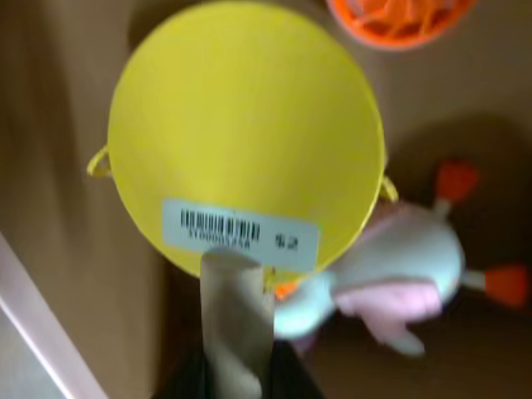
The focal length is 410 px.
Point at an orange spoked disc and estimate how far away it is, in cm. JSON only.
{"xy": [395, 18], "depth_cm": 13.6}
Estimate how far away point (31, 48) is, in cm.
17.1
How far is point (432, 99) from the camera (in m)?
0.17
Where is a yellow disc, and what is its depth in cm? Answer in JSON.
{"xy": [246, 133], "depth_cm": 6.9}
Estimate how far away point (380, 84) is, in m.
0.17
